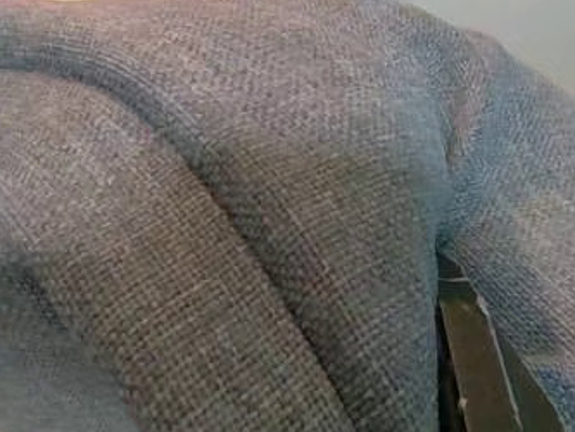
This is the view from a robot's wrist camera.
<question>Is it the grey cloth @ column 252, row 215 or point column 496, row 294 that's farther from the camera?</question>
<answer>point column 496, row 294</answer>
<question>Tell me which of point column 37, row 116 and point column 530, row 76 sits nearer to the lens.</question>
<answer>point column 37, row 116</answer>
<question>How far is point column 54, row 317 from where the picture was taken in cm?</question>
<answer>8.1 centimeters</answer>
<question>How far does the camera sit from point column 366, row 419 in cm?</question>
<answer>6.6 centimeters</answer>
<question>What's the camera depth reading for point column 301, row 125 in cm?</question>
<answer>8.0 centimeters</answer>
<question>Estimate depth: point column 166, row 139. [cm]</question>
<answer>7.9 centimeters</answer>
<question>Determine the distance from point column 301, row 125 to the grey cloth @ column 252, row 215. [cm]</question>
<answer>1.3 centimeters</answer>
